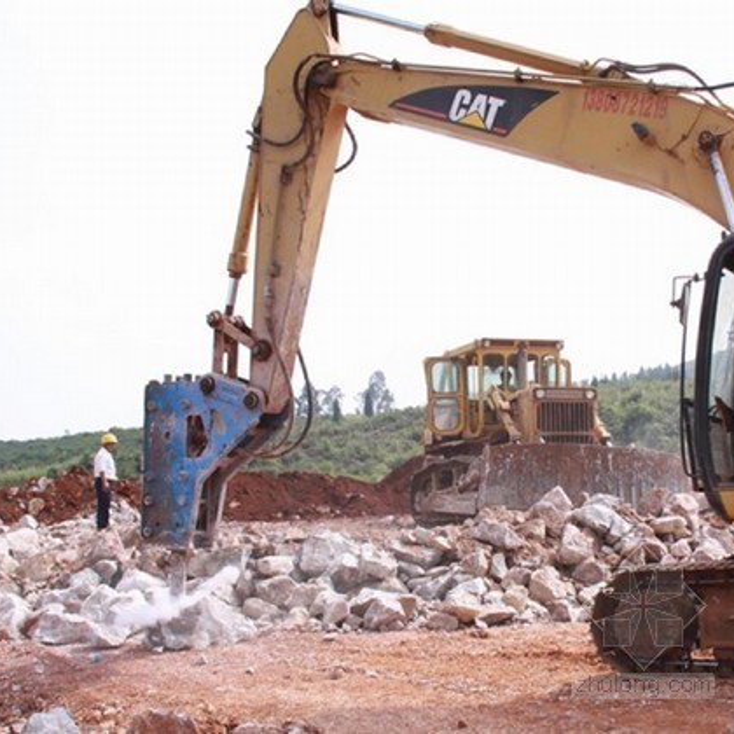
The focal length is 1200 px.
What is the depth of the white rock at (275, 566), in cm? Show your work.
Edges: (255, 568), (294, 563)
True size: about 35.0 cm
Size in the image = sqrt((294 - 255)^2 + (568 - 563)^2) = 39 px
Distance = focal length * true size / size in the image = 1200 * 35.0 / 39 = 1076.9 cm
